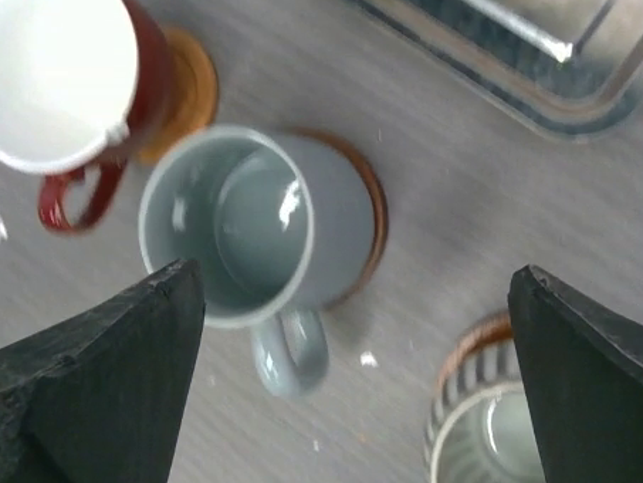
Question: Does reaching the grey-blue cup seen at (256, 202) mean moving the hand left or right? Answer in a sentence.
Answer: With respect to the fingers, the grey-blue cup seen at (256, 202) is located on the left.

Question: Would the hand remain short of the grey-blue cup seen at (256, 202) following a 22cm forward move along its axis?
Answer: No

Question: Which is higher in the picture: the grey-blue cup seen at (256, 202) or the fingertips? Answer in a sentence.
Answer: In the picture, the grey-blue cup seen at (256, 202) appears higher than the fingertips.

